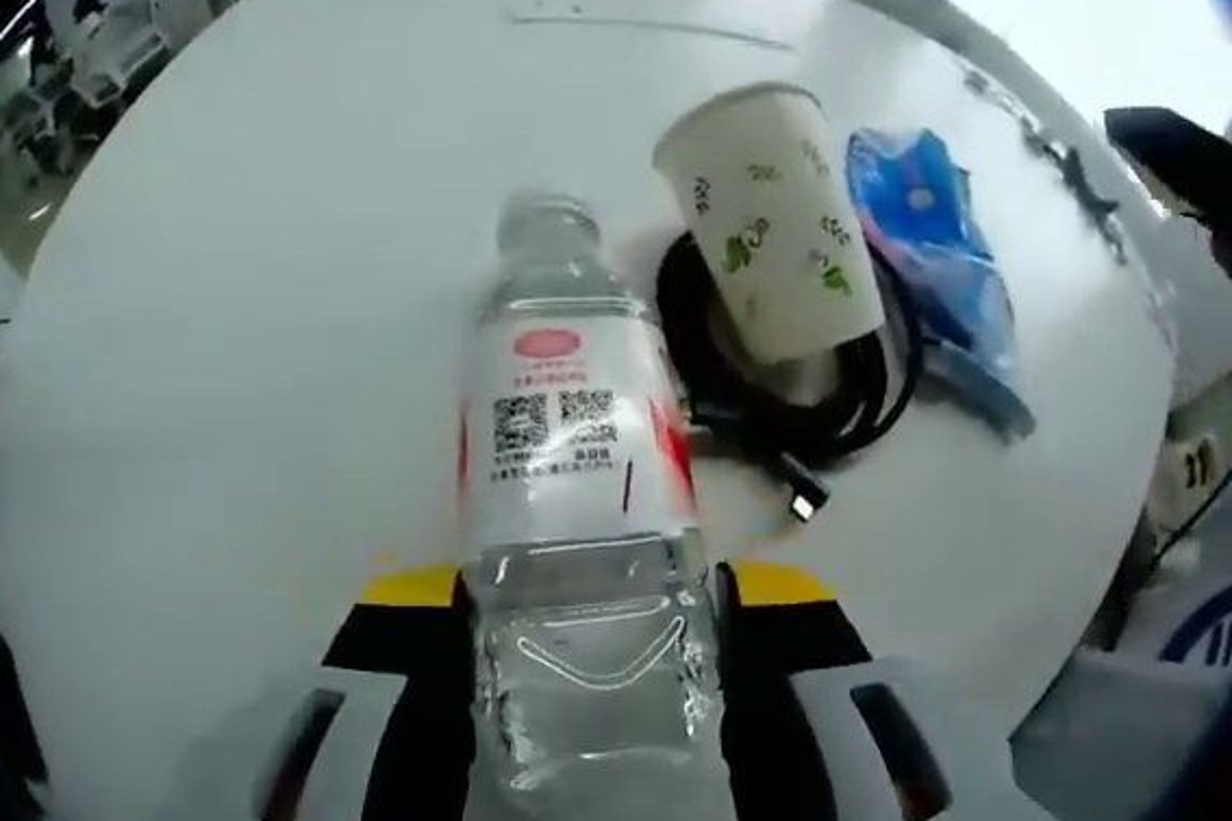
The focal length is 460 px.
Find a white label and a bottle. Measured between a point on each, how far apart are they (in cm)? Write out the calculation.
White label: at (576, 455), depth ≈ 9.1 cm
Bottle: at (587, 552), depth ≈ 8.3 cm
Difference across the image ≈ 1.8 cm
Depth difference = 9.1 - 8.3 = 0.8 cm
Distance = √(difference across the image² + depth difference²) = √(1.8² + 0.8²) = 2.0 cm
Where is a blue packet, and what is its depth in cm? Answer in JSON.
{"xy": [911, 194], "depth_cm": 20.1}
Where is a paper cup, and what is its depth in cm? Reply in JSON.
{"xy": [750, 161], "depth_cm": 12.0}
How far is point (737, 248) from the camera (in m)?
0.131
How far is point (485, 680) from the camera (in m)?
0.076
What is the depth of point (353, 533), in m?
0.126
